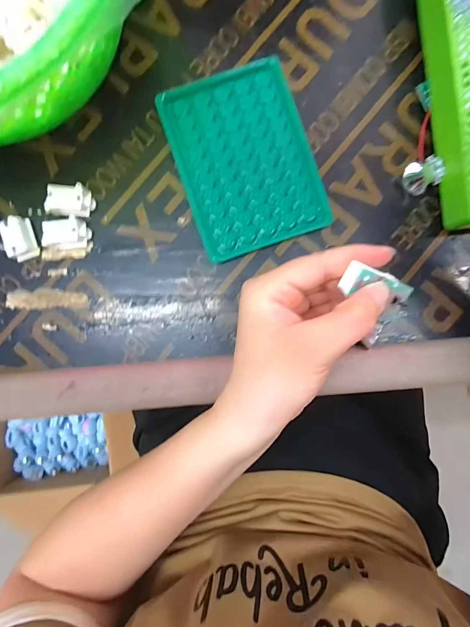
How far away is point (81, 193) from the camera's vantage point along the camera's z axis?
0.791 feet

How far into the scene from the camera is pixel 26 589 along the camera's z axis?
24.3 cm

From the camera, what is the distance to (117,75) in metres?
0.249

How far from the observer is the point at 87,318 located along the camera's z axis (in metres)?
0.254

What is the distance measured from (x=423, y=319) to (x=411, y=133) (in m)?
0.138

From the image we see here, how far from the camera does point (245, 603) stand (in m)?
0.210

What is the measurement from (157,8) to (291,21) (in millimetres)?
100

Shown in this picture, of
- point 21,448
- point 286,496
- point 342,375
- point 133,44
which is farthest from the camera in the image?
point 21,448

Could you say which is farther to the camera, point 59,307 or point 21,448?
point 21,448

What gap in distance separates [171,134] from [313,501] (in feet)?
1.037

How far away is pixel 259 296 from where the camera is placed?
0.600ft

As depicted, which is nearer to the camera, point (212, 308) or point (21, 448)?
point (212, 308)

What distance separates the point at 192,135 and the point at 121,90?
64 millimetres

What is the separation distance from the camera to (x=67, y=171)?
0.840 ft

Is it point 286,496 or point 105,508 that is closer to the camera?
point 105,508

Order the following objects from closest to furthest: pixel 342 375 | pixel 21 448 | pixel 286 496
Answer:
1. pixel 342 375
2. pixel 286 496
3. pixel 21 448

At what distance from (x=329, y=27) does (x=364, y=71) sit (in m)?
0.043

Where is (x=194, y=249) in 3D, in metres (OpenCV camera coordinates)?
(-0.030, -0.047, 0.249)

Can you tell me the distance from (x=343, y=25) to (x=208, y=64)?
10.5 cm

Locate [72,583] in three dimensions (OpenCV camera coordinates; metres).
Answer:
(-0.109, 0.181, 0.236)

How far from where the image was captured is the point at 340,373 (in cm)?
22.7

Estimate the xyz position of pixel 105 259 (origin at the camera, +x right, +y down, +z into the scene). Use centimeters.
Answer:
(-9.5, -4.0, 25.3)

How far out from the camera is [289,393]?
0.567 ft
